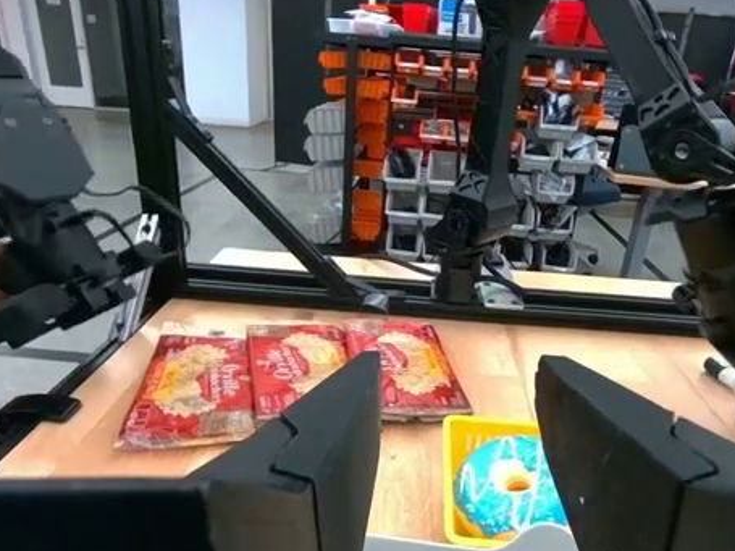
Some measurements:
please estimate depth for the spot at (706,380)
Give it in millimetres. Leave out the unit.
523
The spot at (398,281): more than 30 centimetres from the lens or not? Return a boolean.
true
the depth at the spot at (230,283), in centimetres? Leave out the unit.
66.9
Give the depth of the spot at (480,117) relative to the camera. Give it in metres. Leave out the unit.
0.548
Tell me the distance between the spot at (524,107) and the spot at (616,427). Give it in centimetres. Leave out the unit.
213.9
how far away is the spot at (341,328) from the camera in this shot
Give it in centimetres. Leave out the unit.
58.1
